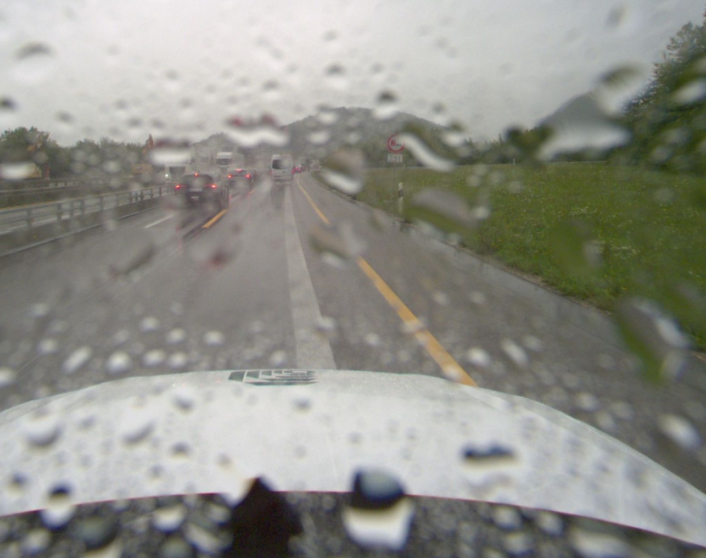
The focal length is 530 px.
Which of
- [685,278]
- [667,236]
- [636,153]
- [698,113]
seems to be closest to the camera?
[685,278]

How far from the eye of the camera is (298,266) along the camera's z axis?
845 cm

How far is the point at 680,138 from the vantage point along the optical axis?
38.5m

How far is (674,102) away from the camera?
38.6m

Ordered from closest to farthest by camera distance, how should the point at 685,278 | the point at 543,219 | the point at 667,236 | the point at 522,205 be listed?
the point at 685,278 → the point at 667,236 → the point at 543,219 → the point at 522,205

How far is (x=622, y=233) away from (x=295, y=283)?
29.6 ft

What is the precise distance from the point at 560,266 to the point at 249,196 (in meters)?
32.5

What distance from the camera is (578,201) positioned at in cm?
2046

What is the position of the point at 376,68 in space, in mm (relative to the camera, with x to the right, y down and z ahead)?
(876, -7844, 19500)

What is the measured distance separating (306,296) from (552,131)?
77.7 metres

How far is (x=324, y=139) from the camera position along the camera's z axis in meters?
20.3

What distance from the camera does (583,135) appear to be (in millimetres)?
74435

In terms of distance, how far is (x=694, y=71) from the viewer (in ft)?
130

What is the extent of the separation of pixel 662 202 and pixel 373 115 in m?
9.87

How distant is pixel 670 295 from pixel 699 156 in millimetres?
34254

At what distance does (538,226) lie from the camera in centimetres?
1473

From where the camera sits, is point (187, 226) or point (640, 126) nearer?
point (187, 226)

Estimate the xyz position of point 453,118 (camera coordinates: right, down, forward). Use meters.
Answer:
(3.64, -5.87, 19.83)

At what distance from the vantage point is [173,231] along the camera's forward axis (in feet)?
61.3

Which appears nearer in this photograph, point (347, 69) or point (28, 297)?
point (28, 297)

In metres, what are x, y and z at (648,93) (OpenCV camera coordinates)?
(27.08, -17.40, 52.50)

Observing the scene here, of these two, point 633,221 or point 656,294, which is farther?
point 633,221

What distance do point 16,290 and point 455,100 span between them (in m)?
16.1
